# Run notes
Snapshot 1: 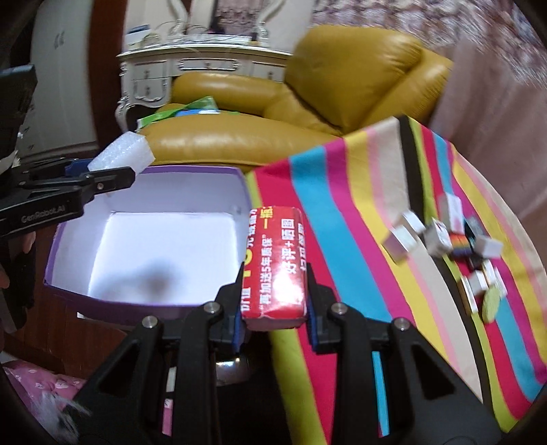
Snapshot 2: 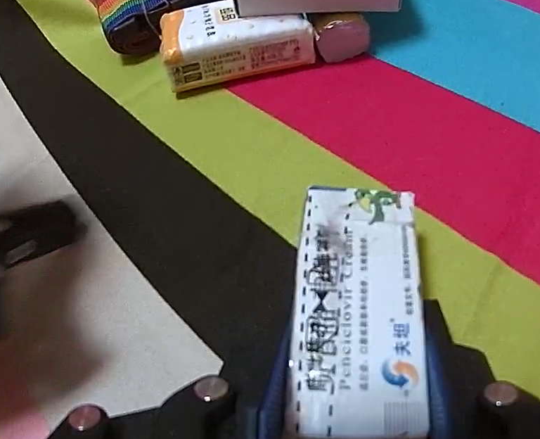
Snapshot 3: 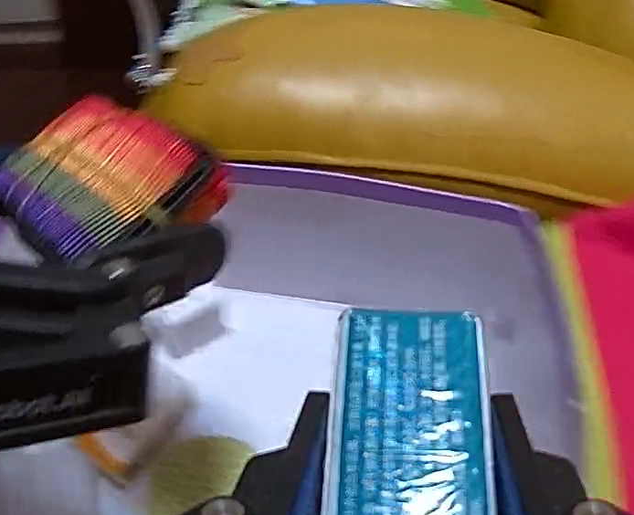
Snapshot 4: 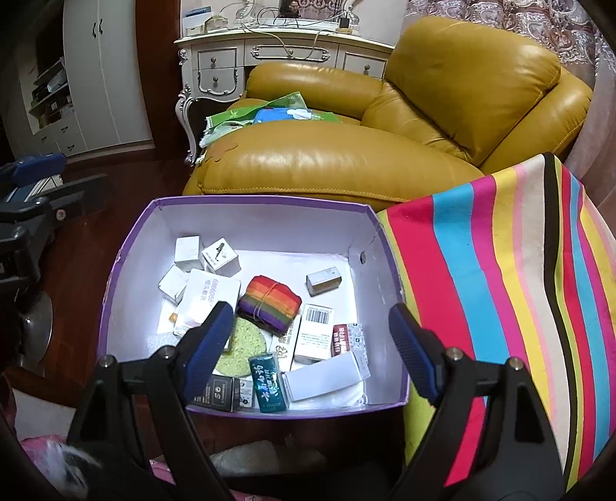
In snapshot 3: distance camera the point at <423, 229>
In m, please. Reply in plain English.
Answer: About 0.314 m from the camera.
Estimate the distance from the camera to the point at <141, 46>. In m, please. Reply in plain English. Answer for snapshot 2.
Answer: Maybe 0.227 m.
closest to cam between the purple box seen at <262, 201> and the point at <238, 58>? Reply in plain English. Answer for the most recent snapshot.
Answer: That would be the purple box seen at <262, 201>.
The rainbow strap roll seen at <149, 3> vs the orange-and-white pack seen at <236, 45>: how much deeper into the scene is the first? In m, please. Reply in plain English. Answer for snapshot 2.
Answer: Roughly 0.038 m farther from the camera.
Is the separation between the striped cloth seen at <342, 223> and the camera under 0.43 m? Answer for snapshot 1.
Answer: yes
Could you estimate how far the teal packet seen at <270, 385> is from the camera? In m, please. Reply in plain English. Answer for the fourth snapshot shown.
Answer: 0.220 m from the camera.
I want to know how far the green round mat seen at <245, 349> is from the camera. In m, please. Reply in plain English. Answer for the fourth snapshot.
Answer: I'd estimate 0.252 m.
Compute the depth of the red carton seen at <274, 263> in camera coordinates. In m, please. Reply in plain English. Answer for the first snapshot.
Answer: About 0.092 m.
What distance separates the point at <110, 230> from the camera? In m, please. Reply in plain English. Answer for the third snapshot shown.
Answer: Around 0.113 m.
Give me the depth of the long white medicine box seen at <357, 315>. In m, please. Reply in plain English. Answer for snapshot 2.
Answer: That's 0.099 m.
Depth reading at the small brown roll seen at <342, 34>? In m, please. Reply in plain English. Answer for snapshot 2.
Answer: That's 0.187 m.
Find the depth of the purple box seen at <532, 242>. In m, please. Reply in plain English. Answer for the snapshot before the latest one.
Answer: 0.286 m.
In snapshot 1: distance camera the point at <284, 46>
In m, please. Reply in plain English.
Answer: Around 1.214 m.
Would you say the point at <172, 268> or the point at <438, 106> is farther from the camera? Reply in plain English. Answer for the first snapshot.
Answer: The point at <438, 106> is more distant.
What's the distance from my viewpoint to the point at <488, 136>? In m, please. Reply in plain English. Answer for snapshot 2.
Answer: 0.157 m or so.
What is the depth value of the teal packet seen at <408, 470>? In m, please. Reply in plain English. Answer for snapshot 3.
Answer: That's 0.094 m.
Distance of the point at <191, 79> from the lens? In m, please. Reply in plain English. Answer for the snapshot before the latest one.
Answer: Somewhere near 0.309 m.
